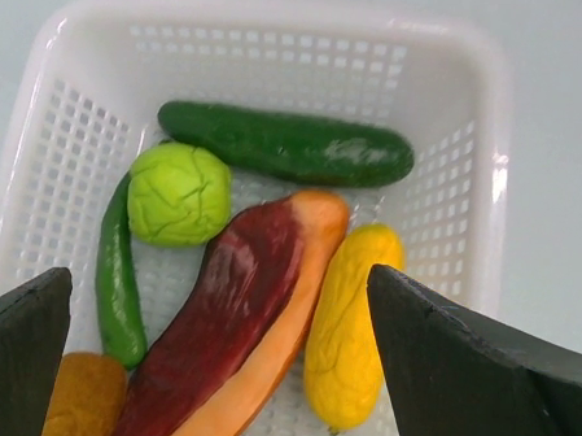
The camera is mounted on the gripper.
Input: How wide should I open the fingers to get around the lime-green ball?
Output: 6.2 cm
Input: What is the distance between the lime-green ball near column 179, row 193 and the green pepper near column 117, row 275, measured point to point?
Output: 7.5 cm
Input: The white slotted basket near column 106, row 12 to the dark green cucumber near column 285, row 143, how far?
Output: 13.1 cm
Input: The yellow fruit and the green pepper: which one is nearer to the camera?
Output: the yellow fruit
